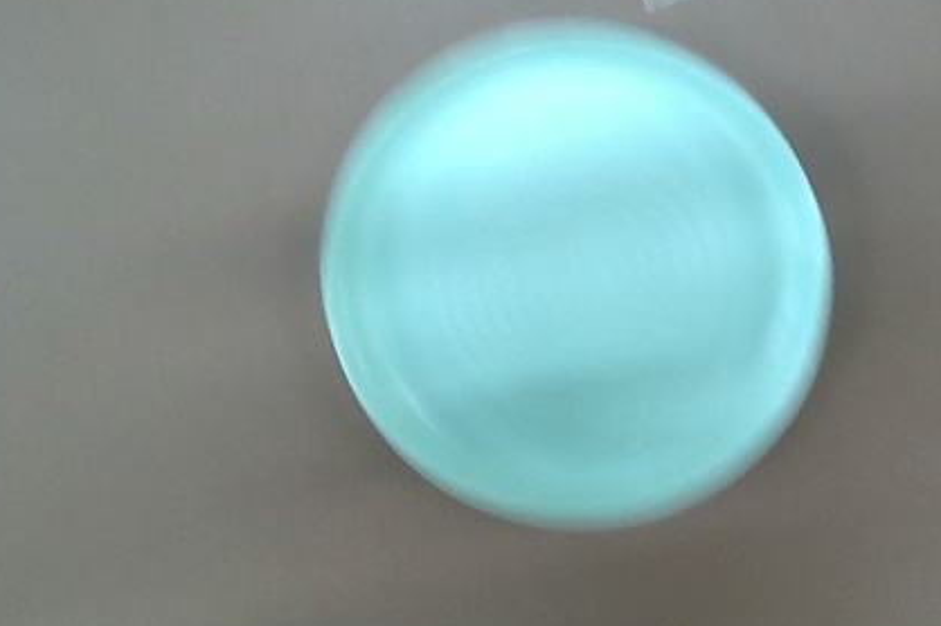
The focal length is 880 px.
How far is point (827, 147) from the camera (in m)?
0.31
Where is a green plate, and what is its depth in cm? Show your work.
Position in the image: (579, 273)
Edges: (323, 274), (829, 274)
Size in the image = 829 - 323 = 506 px
True size ~ 18.5 cm
Depth = focal length * true size / size in the image = 880 * 18.5 / 506 = 32.2 cm
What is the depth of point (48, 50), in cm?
29.8
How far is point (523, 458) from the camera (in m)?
0.34
